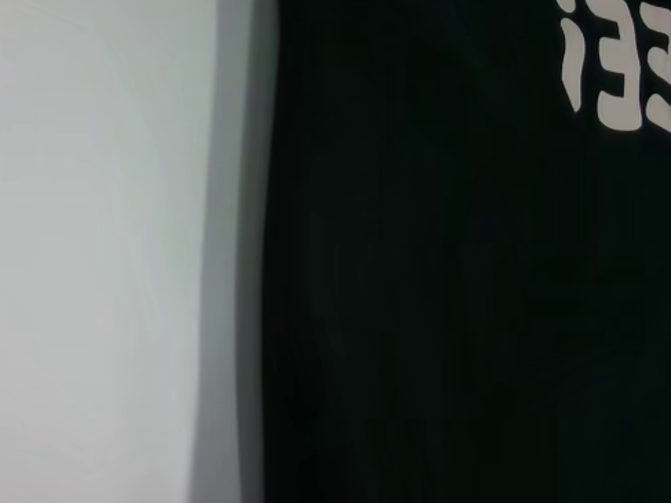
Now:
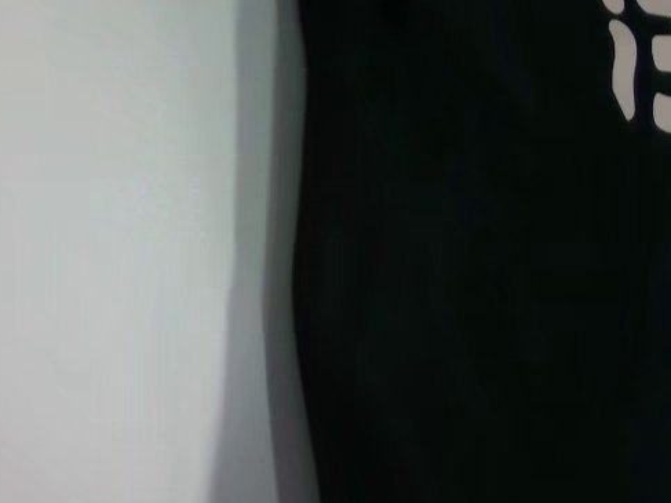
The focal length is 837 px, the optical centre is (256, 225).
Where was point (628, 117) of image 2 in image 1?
[575, 109]
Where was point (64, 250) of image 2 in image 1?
[47, 172]
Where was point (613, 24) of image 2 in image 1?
[565, 21]
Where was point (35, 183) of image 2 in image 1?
[22, 105]
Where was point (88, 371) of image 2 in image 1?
[65, 291]
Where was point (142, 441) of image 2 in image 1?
[113, 364]
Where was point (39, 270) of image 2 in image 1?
[22, 189]
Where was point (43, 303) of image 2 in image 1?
[24, 221]
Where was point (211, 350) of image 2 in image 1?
[182, 284]
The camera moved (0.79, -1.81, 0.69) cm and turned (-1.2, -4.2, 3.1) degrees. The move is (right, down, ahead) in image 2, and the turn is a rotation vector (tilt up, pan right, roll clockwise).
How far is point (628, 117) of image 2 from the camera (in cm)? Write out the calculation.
In image 1: (575, 109)
Lens distortion: small
Corrected for the turn = (575, 109) rotated by (1.2, 4.2, -3.1) degrees = (641, 68)
Parallax in y = 68 - 117 = -49 px
Pixels from centre = 68 - 225 = -157 px
Depth = (focal length · move down - pixels from centre · move ahead) / parallax = (837 · (-1.81) - (-157) · 0.69) / (-49) = (-1514.97 - (-108.33)) / (-49) = -1406.64 / (-49) = 28.7 cm
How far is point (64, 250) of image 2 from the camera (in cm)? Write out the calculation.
In image 1: (47, 172)
Lens distortion: small
Corrected for the turn = (47, 172) rotated by (1.2, 4.2, -3.1) degrees = (108, 165)
Parallax in y = 165 - 250 = -85 px
Pixels from centre = 165 - 225 = -60 px
Depth = (focal length · move down - pixels from centre · move ahead) / parallax = (837 · (-1.81) - (-60) · 0.69) / (-85) = (-1514.97 - (-41.4)) / (-85) = -1473.57 / (-85) = 17.3 cm
